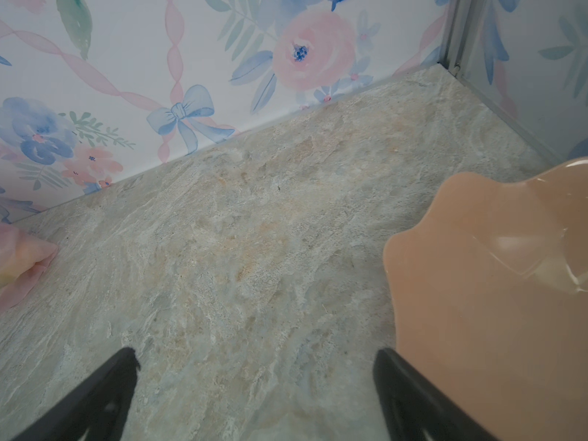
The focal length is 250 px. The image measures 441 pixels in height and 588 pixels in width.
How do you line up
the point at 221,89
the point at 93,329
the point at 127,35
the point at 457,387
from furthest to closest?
the point at 221,89 > the point at 127,35 > the point at 93,329 > the point at 457,387

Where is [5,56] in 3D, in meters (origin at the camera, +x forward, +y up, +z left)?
(0.341, 0.259, 0.479)

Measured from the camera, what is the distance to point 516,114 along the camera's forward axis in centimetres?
43.1

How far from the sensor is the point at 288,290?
309 mm

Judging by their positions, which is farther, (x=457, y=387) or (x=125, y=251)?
(x=125, y=251)

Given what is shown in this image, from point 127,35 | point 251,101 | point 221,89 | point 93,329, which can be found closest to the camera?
point 93,329

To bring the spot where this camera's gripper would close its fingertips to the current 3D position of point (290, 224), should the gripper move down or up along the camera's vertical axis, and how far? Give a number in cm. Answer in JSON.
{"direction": "up", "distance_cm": 4.5}

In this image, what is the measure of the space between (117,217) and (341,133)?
0.460 metres

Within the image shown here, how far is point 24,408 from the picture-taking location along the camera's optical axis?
0.289 m

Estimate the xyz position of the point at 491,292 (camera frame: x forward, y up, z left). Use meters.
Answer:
(0.271, -0.065, -0.186)

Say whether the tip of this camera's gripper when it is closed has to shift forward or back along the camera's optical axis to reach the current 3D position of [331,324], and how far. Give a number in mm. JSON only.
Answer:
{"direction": "forward", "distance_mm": 187}

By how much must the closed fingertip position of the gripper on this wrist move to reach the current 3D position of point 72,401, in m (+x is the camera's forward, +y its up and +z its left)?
(-0.034, 0.004, 0.044)

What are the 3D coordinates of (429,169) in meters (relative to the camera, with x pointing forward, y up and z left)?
(0.360, 0.063, -0.174)

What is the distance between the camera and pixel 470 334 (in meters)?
0.255

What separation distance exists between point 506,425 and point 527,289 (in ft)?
0.370

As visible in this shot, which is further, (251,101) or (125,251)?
(251,101)

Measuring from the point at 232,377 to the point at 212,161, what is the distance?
36.3 cm

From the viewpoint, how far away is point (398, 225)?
326 millimetres

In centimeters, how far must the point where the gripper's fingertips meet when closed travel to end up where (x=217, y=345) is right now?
23.0

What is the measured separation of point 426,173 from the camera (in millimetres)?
358

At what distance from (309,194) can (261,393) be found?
0.809 feet

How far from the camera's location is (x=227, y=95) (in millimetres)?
472

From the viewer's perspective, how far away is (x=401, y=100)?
444mm

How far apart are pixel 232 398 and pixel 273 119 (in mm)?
468

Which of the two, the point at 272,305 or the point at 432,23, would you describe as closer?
the point at 272,305

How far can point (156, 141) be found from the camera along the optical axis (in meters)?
0.507

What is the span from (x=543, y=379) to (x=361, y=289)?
14.4cm
